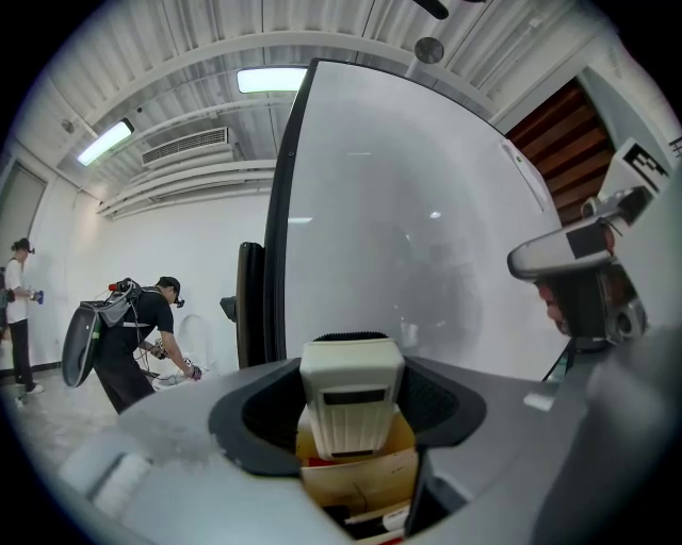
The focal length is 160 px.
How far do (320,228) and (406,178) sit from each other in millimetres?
135

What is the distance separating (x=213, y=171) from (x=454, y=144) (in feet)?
7.125

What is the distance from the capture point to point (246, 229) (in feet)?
5.726

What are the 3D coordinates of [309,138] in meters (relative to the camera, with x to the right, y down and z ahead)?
(-0.041, -0.164, 0.158)

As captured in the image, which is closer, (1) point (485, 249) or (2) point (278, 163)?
(2) point (278, 163)

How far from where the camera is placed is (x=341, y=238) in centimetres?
14.8

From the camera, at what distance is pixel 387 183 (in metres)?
0.172

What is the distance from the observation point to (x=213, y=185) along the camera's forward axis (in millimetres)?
1634

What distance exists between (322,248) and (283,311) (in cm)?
6.4

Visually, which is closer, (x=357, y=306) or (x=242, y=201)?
(x=357, y=306)

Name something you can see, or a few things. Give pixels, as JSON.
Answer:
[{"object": "brown cardboard box", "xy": [361, 473]}, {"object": "cream ribbed eraser", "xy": [353, 399]}]

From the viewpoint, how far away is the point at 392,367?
8.3 cm

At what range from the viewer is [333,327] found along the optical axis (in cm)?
13.4

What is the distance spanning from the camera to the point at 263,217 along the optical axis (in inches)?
70.94

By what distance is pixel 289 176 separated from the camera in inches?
5.64

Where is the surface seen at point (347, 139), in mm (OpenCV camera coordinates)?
(5, -174, 171)

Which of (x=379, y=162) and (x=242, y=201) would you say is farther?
(x=242, y=201)

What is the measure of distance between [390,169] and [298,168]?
0.112 meters
